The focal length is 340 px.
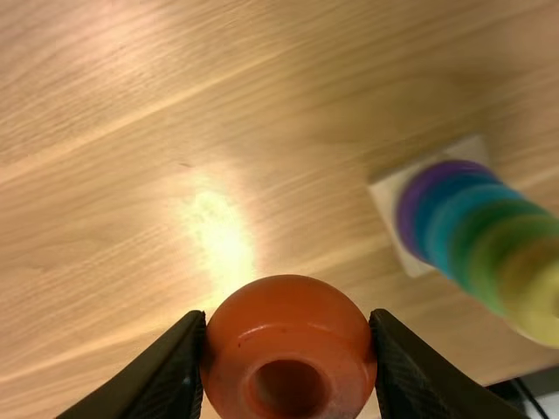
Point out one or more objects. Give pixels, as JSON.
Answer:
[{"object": "orange ring", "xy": [288, 314]}]

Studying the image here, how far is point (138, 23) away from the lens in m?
0.23

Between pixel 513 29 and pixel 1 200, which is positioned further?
pixel 1 200

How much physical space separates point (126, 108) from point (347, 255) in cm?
20.4

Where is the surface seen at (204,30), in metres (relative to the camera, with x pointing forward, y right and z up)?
(0.232, -0.053, 0.122)

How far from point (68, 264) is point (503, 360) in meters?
0.40

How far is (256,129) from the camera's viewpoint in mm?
253

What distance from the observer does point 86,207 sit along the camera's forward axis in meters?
0.27

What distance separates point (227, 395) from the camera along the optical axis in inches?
2.90

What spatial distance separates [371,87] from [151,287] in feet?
0.78

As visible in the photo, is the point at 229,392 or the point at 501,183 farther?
the point at 501,183

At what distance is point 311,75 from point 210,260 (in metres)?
0.17

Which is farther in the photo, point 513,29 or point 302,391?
point 513,29

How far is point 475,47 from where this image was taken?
0.24 meters

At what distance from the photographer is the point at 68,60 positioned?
0.24 meters

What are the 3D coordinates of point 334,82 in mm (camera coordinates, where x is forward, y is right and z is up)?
(243, 37, 89)

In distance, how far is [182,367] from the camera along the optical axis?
62 mm

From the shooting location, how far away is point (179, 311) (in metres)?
0.30
